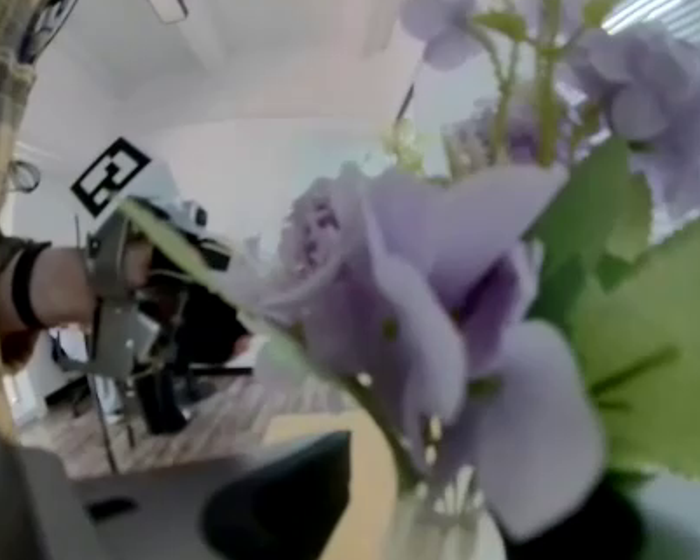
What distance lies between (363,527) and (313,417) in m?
0.269

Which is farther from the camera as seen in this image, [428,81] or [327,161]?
[327,161]

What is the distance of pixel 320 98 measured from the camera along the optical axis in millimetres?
2498

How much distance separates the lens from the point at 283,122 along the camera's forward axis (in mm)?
2486

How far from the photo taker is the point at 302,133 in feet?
8.158

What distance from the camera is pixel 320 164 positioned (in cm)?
248.7

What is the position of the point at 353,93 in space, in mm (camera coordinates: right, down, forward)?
(-37, -1957, 2506)

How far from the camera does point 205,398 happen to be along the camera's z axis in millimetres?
2012

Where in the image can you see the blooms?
(421,304)

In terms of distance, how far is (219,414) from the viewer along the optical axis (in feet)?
5.798

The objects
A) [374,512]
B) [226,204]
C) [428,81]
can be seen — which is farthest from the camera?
[226,204]

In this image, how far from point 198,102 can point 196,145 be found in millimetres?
552

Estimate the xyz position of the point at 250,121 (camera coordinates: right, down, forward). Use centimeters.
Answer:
(-104.6, -159.3, 248.4)

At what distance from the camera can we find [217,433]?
60.08 inches

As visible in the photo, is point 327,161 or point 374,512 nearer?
point 374,512

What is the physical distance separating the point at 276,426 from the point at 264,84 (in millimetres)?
3203

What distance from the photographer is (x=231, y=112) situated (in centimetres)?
248.7

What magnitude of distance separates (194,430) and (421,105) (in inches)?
99.85
